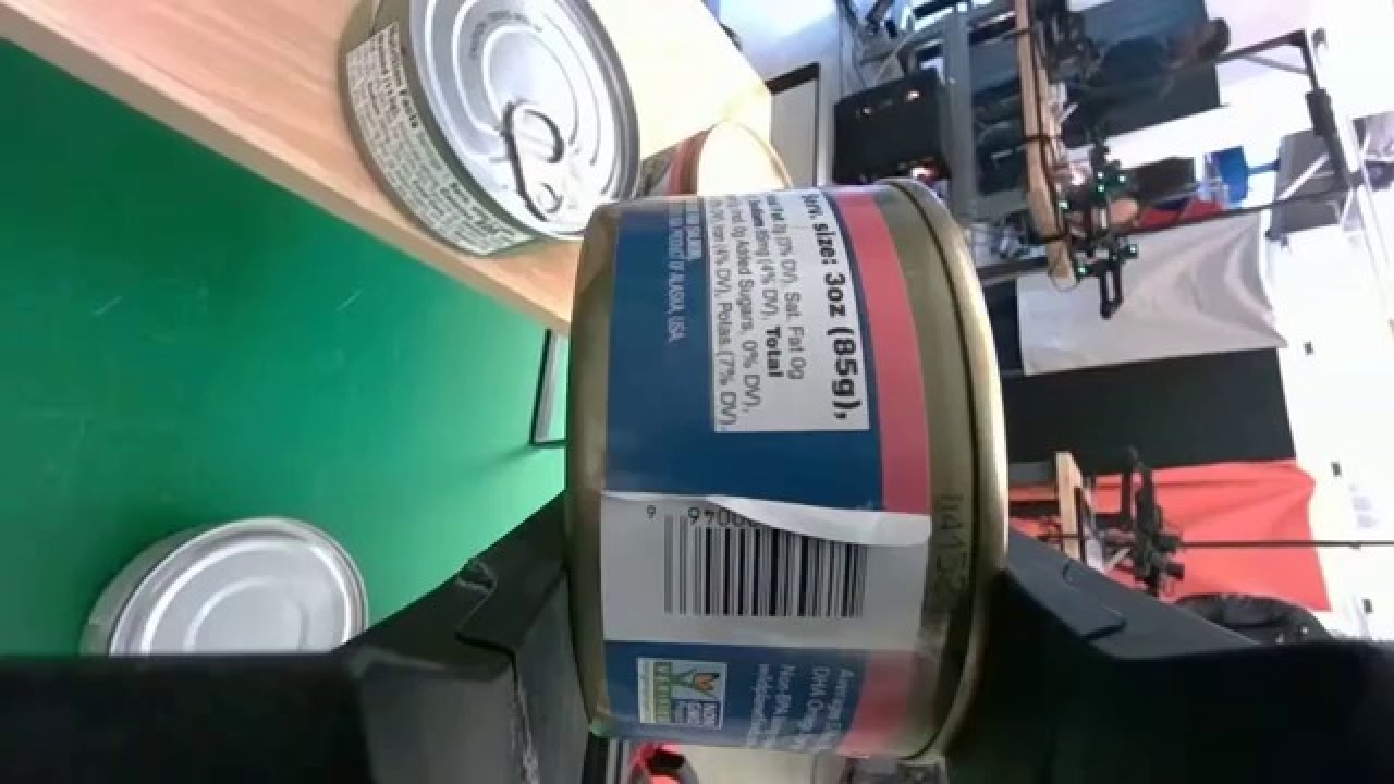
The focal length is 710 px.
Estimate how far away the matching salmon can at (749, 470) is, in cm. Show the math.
True size ≈ 4.8 cm
Edge pixels: (569, 470), (1005, 470)
Apparent size = 1005 − 569 = 436 px
Depth = focal length × true size ÷ apparent size = 710 × 4.8 ÷ 436 = 7.8 cm
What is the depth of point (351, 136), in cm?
18.3
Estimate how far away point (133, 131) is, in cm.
26.9
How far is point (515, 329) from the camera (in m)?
0.420
